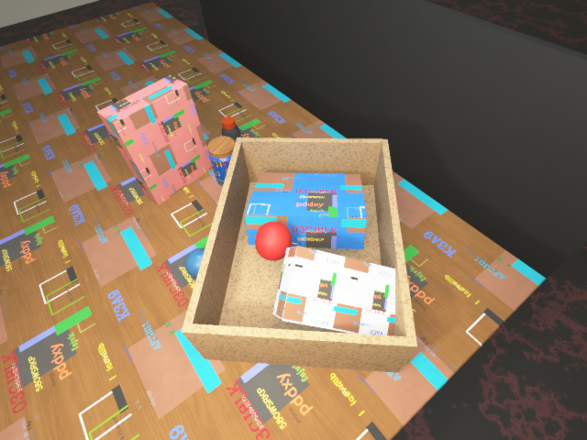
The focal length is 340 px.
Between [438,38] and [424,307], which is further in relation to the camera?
[438,38]

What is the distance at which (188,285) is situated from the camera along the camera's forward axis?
619 millimetres

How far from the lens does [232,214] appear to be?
63.0 centimetres

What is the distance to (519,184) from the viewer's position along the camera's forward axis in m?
0.79

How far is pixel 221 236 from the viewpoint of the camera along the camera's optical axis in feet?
1.86

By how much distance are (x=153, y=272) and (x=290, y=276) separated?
0.31 meters

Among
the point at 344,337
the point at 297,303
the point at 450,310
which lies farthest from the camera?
the point at 450,310

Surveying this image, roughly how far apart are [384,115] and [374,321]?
73.3 cm

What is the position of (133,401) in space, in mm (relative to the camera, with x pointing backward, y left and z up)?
(-504, 238, -269)

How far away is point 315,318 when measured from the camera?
0.46 metres

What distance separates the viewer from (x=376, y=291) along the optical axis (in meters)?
0.49

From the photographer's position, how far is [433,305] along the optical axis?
1.878 feet

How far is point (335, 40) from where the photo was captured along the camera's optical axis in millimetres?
1038

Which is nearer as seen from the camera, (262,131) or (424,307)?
(424,307)

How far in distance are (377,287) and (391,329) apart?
0.207ft

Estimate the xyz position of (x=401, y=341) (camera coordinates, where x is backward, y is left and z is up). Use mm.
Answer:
(-421, -134, -151)

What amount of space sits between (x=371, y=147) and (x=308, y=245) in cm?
23.6

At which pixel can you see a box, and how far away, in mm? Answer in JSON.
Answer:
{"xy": [310, 208], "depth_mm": 582}
